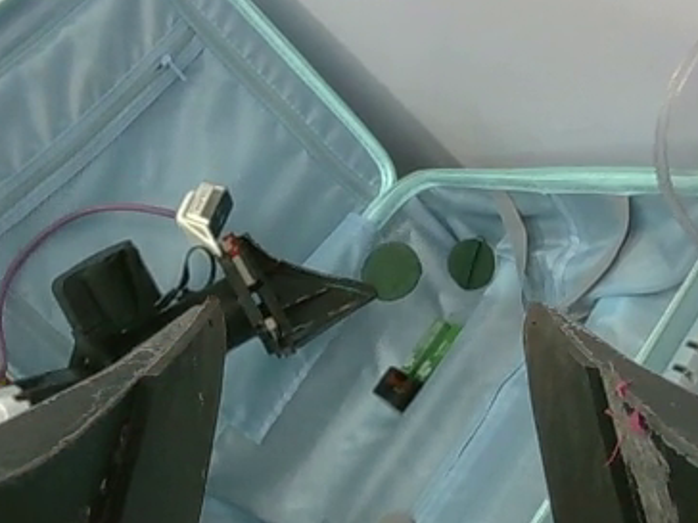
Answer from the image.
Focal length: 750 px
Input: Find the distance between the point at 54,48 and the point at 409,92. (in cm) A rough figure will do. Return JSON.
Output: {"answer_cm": 36}
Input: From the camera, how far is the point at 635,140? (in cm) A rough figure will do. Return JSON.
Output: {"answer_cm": 63}
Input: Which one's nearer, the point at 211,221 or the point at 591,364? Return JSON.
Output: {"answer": "point at 591,364"}
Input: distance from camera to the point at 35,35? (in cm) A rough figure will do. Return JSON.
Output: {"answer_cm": 70}
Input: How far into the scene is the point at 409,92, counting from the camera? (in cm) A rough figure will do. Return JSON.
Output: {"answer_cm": 80}
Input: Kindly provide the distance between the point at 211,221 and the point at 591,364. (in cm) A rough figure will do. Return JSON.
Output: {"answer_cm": 55}
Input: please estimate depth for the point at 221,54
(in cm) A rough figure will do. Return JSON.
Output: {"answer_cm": 78}
